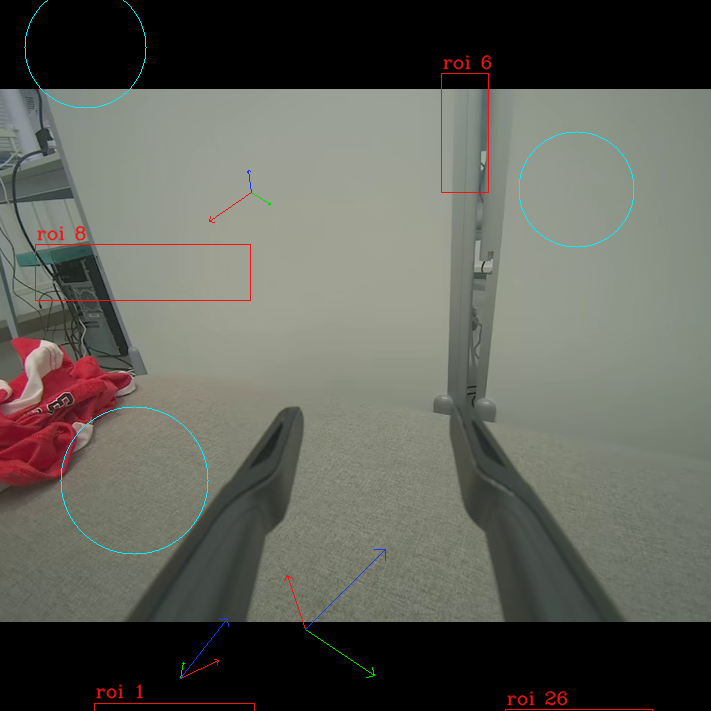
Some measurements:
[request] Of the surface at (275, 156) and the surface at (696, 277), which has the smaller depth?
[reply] surface at (696, 277)
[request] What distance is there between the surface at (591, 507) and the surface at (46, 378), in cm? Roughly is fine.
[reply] 54
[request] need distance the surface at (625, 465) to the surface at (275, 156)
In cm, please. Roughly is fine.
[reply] 69
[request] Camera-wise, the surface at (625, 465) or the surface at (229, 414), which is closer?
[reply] surface at (625, 465)
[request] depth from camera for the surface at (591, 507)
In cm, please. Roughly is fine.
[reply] 25
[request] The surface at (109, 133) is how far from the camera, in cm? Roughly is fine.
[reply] 83
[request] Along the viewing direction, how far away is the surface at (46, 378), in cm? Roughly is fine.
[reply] 40
